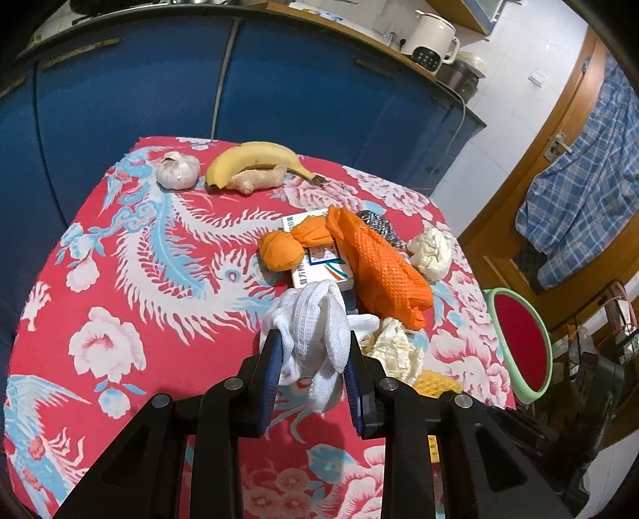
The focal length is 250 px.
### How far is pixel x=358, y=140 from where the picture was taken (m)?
Approx. 0.670 metres

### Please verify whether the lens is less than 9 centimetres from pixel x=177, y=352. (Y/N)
N

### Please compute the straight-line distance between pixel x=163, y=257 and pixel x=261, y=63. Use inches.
Approx. 16.8 inches

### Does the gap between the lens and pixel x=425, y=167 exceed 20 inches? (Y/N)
Y

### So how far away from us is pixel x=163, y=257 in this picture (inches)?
Approx. 7.6 inches

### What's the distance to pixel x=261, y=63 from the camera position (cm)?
Approx. 34.6 centimetres

